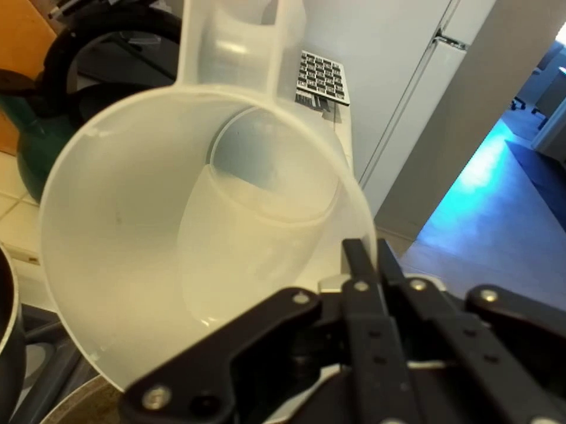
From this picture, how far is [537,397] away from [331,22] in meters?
1.021

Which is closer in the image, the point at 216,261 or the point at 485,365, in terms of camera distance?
the point at 485,365

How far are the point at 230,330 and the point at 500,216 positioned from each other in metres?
3.353

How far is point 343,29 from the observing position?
3.244ft

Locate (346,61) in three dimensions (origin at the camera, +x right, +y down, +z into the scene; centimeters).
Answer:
(15.1, -35.9, 103.0)

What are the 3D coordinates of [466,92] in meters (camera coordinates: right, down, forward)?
(0.740, -0.483, 1.735)

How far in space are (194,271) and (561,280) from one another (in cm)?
299.2

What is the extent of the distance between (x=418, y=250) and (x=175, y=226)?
229.3 centimetres

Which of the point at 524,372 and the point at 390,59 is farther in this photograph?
the point at 390,59

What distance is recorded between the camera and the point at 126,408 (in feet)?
0.265

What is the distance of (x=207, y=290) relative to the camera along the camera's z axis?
0.226 m

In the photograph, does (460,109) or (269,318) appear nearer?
(269,318)

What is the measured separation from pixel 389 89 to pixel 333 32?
19.3 cm

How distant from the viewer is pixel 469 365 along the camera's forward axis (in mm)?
86

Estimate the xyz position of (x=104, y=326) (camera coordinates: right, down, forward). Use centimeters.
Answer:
(-7.9, 5.1, 19.2)

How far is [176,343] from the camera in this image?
0.687 feet

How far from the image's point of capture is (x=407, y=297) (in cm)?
12.1

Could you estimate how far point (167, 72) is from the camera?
0.635m

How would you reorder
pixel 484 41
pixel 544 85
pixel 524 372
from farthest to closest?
pixel 544 85
pixel 484 41
pixel 524 372

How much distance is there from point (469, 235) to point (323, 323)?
9.253ft

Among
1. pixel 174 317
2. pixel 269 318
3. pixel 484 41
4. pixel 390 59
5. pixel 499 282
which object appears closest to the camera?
pixel 269 318

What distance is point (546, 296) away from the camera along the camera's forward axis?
2.421 m

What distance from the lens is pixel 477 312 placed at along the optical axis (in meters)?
0.116
